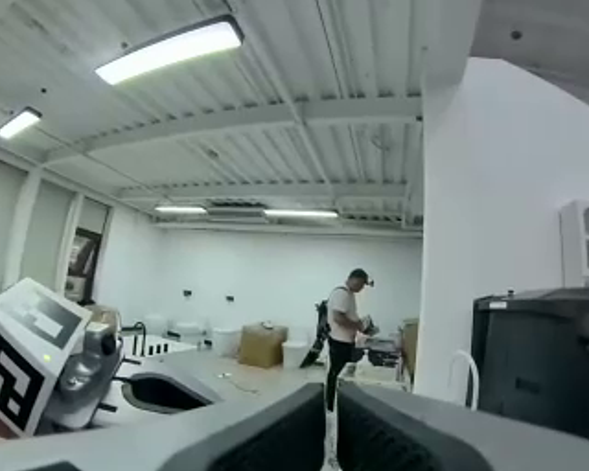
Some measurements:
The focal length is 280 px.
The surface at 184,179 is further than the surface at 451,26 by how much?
333 cm
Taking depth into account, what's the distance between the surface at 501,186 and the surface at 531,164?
42 cm
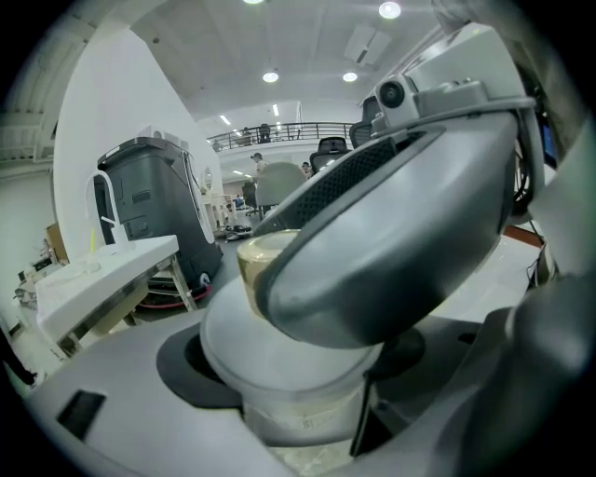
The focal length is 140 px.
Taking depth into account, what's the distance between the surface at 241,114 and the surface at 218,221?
510 cm
